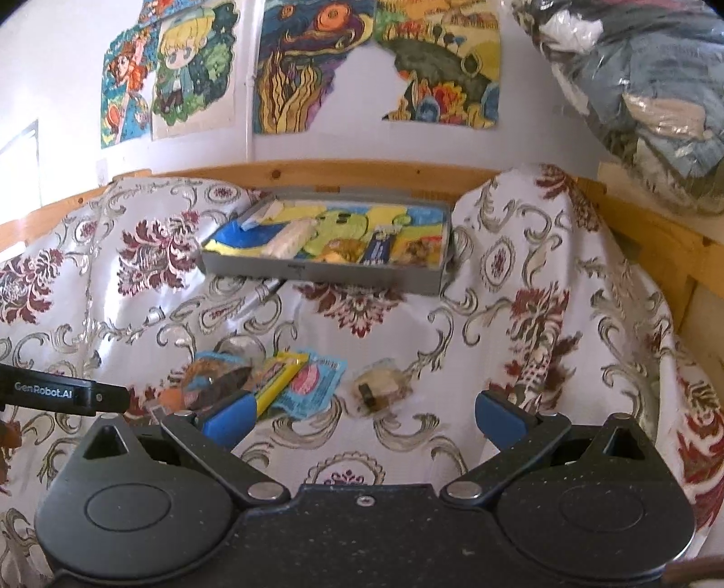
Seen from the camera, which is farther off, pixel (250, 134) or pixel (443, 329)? pixel (250, 134)
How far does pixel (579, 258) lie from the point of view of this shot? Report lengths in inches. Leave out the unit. 13.0
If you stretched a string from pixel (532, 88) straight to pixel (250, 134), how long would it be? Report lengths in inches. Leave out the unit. 24.2
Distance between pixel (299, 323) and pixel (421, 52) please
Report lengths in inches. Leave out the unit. 22.9
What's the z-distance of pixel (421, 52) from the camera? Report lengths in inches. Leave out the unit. 20.6
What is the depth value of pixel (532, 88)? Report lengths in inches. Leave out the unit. 20.5
